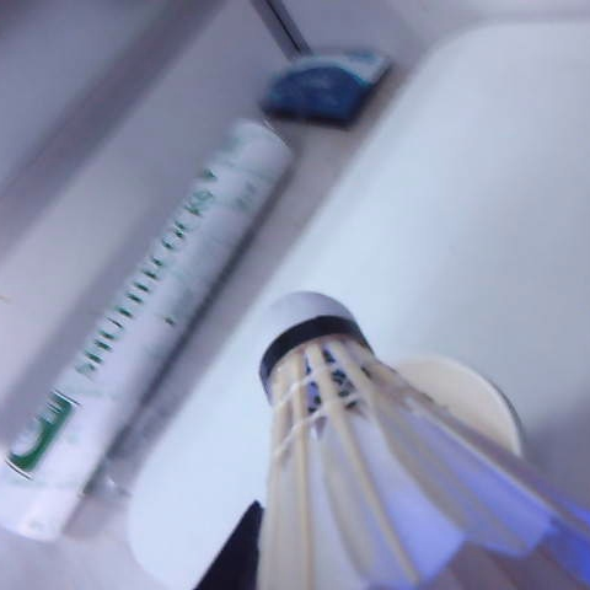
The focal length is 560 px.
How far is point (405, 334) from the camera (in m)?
0.336
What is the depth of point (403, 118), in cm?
44.3
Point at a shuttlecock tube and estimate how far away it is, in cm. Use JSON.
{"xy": [32, 497], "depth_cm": 42.4}
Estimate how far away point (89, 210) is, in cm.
52.9
